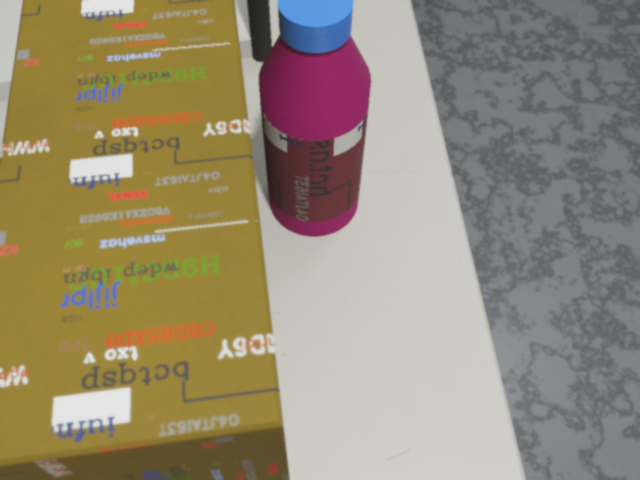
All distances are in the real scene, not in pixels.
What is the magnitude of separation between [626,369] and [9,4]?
1112 mm

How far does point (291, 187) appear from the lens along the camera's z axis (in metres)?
0.327

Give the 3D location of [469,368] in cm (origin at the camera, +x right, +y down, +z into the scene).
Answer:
(7.3, 6.3, 32.2)

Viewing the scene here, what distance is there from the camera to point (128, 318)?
12.5 centimetres

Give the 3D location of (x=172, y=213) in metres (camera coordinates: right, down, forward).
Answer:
(-0.031, -0.006, 0.138)

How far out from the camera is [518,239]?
130.8 cm

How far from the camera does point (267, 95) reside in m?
0.287

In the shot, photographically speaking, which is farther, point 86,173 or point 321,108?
point 321,108

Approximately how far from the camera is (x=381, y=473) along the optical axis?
0.295 meters

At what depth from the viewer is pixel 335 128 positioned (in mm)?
289

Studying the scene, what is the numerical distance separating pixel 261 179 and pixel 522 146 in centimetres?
116.8

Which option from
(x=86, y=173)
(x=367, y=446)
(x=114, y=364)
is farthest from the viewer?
(x=367, y=446)

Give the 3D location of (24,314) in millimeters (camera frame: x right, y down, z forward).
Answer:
(-56, 14, 125)

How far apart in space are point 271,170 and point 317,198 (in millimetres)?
27

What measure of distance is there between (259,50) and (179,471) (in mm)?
337

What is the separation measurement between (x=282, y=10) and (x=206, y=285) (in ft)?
0.533

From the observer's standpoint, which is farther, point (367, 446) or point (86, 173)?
point (367, 446)

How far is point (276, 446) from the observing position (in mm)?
125

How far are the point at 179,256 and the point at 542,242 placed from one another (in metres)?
1.263

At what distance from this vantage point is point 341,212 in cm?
34.9

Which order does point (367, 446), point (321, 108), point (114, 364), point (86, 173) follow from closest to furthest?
point (114, 364) → point (86, 173) → point (321, 108) → point (367, 446)

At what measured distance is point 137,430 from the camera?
114 mm

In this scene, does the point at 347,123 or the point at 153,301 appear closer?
the point at 153,301
